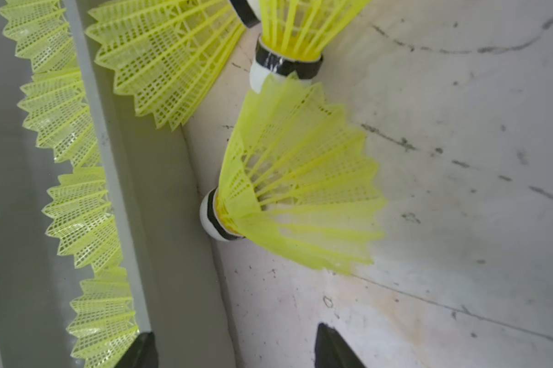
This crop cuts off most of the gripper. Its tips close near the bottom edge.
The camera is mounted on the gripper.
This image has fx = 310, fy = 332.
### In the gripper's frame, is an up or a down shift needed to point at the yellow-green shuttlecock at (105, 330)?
down

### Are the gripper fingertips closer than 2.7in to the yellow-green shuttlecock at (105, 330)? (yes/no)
no

